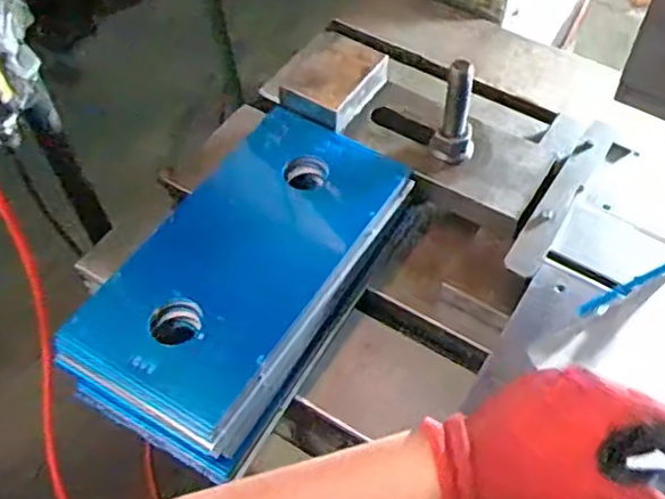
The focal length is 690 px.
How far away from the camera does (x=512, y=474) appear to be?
34.6 centimetres

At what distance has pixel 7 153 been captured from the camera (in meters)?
0.614

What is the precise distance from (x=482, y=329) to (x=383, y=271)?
10.0 cm

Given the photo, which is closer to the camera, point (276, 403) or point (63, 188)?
point (276, 403)

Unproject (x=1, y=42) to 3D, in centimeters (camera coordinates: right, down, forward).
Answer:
(-24.3, -15.3, 53.3)

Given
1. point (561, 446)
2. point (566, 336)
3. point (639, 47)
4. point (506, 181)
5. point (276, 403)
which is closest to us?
point (561, 446)

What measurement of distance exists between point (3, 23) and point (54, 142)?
0.452 ft

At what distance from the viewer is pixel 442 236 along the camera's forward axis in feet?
2.002

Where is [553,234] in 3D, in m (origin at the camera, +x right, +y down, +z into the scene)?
(0.184, -0.013, 0.563)

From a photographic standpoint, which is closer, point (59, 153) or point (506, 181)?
point (506, 181)

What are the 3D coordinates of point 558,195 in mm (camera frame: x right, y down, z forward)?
(195, -47, 585)

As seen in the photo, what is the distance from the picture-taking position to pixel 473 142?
0.623 metres

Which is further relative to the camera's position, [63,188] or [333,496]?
[63,188]

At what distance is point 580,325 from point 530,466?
174mm

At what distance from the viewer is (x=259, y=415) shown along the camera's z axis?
0.525 metres

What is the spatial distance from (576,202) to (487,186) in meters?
0.078

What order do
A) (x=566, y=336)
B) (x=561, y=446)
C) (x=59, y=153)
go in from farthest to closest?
(x=59, y=153), (x=566, y=336), (x=561, y=446)

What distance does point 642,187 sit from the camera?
59.7cm

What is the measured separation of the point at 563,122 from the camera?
2.222 feet

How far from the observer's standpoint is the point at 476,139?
0.629 m

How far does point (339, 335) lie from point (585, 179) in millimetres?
257

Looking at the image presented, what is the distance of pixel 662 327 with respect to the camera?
1.633 feet

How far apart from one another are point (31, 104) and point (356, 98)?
0.277m
